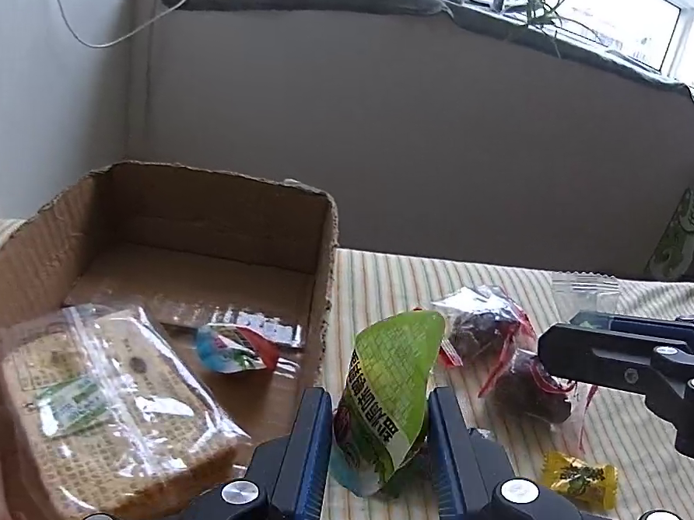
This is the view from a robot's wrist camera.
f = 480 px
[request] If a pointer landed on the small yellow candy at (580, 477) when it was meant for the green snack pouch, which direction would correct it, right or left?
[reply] left
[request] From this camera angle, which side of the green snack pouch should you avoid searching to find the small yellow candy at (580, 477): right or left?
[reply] left
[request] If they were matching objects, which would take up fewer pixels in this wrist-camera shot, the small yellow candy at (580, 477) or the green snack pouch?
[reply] the small yellow candy
